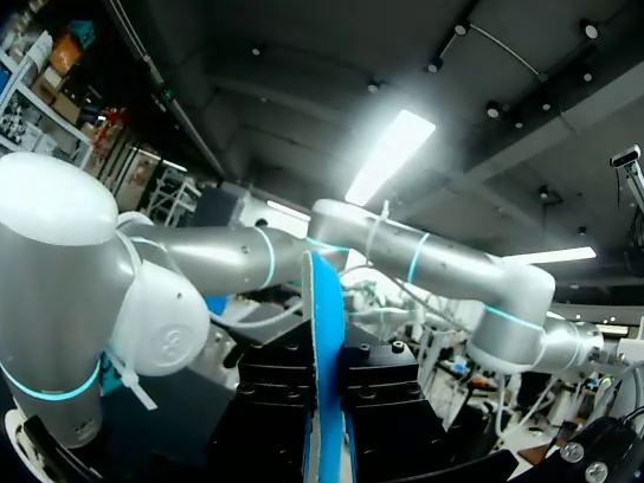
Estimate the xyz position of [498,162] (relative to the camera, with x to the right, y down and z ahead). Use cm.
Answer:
(160.6, -70.3, 177.8)

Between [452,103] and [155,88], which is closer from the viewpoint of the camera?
[452,103]

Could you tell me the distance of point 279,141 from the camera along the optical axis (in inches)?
134.57

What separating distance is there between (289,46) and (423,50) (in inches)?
45.75

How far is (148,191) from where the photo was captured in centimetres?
358.5

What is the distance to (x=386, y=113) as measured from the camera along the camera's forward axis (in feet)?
7.073

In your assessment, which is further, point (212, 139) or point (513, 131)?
point (212, 139)

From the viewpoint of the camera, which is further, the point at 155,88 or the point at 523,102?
the point at 155,88

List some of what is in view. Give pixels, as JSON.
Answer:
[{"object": "blue insole", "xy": [323, 298]}]

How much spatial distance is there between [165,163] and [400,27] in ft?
13.765

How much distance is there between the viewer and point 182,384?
54.0cm

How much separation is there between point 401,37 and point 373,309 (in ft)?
6.271

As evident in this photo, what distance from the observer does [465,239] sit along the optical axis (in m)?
4.039

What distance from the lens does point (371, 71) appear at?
1.740 meters

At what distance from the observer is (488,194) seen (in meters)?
2.429

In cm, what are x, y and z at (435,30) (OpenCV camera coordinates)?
(76.4, -143.4, 111.2)

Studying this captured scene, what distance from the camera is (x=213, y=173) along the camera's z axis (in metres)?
4.443

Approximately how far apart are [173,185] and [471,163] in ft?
14.380
